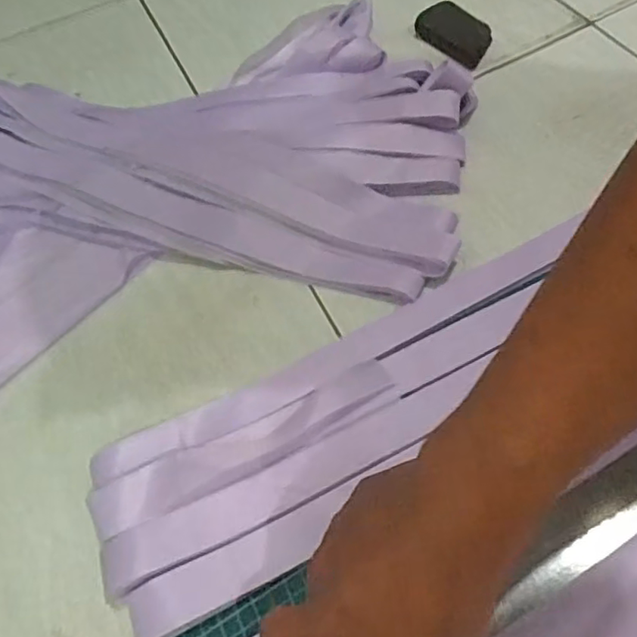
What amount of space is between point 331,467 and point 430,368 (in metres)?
0.090

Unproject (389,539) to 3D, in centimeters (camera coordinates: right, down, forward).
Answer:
(3.3, 9.1, 26.1)

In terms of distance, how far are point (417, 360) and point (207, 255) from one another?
0.648ft

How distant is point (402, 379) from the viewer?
409 mm

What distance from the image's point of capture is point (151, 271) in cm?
51.4

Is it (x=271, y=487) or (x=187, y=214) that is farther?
(x=187, y=214)

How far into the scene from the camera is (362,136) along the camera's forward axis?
0.504m

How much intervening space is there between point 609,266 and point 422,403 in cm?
20.8

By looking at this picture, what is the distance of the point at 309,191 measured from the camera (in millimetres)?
491

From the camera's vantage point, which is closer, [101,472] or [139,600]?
[139,600]

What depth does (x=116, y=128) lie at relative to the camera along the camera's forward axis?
0.562 meters

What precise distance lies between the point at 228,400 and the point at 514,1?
524 millimetres

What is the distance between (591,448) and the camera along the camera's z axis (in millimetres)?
217

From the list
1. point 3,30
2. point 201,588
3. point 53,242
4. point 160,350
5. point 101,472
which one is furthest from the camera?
point 3,30

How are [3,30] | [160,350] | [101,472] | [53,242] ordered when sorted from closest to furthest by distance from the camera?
[101,472] → [160,350] → [53,242] → [3,30]

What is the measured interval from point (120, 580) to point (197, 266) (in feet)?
0.741

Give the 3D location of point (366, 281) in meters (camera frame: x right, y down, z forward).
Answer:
(0.042, -0.031, 0.463)

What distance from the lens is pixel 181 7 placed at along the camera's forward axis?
0.676 m

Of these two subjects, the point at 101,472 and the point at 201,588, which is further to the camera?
the point at 101,472

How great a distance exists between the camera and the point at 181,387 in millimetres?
460

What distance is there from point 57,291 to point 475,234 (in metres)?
0.338

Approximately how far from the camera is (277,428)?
41.5cm

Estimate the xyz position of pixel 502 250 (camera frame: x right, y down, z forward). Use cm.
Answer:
(14.8, -5.5, 44.6)
